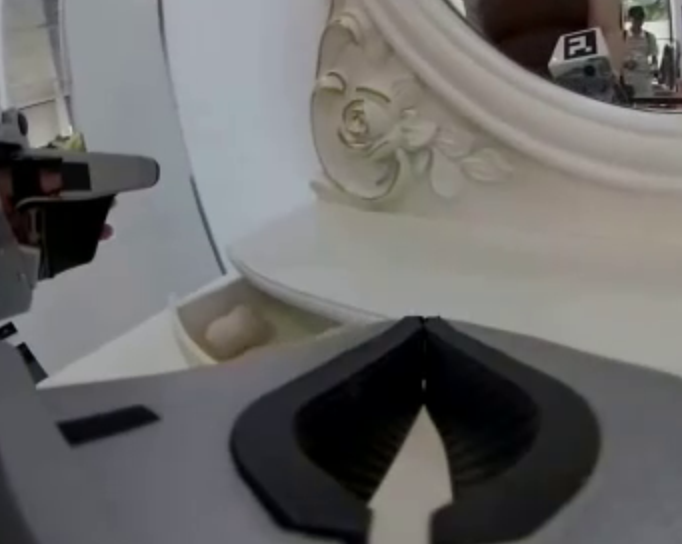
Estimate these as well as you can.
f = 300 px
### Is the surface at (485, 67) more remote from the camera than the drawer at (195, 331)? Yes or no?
no

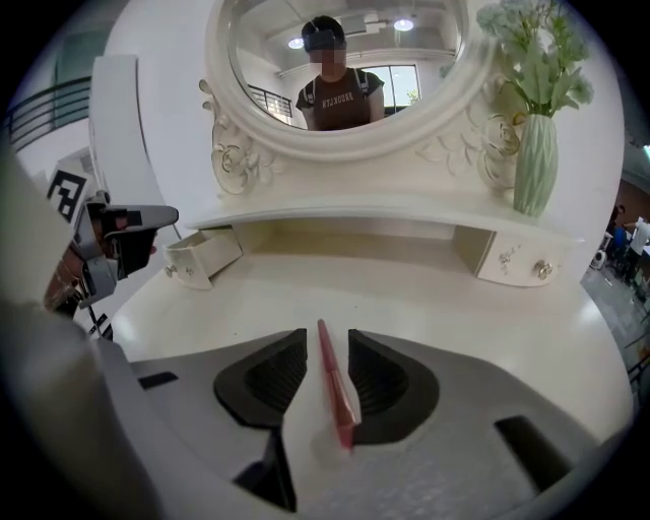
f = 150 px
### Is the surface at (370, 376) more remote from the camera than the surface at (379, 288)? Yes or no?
no

